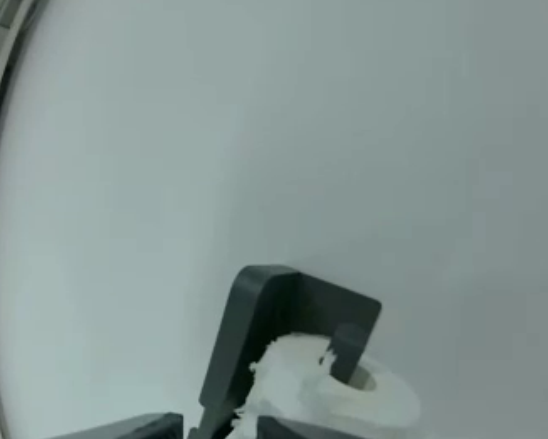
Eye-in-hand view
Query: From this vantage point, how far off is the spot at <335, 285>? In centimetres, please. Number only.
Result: 22.2
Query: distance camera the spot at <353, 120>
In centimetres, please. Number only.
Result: 25.1
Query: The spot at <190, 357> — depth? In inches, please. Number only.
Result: 10.7
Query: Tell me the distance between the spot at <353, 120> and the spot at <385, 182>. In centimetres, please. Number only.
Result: 6.7
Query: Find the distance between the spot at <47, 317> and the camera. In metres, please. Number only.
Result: 0.440
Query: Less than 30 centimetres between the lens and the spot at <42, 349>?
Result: No
